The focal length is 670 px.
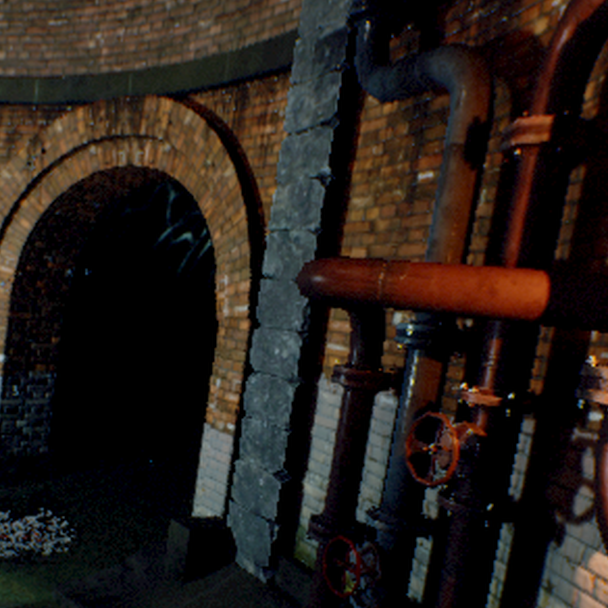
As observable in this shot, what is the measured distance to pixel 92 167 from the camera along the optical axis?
768 centimetres

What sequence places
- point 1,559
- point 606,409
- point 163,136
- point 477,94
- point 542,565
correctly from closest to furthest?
point 606,409 < point 542,565 < point 477,94 < point 1,559 < point 163,136

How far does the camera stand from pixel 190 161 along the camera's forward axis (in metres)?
6.90

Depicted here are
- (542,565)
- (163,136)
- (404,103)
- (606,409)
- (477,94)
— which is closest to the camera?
(606,409)

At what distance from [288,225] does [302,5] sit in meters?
1.77

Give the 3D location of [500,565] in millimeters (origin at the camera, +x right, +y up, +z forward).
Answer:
(958, -1302, 3250)

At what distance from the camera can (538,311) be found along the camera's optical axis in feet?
8.99

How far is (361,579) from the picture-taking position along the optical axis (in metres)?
3.60

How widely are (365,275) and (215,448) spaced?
340 centimetres

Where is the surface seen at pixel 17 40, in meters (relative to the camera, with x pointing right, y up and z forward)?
(-3.46, 3.09, 8.17)

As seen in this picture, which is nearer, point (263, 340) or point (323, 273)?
point (323, 273)

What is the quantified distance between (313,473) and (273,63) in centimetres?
353

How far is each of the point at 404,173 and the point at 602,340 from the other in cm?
215

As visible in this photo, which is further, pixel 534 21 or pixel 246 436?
pixel 246 436

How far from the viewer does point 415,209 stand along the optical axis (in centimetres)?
458

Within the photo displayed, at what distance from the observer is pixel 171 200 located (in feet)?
33.5

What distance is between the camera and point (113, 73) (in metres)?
7.63

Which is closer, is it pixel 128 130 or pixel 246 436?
pixel 246 436

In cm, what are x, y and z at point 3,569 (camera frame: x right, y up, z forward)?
(-292, -257, 589)

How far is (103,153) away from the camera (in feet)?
25.0

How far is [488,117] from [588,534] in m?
2.13

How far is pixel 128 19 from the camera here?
7602 mm

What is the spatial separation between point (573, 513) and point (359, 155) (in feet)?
10.4
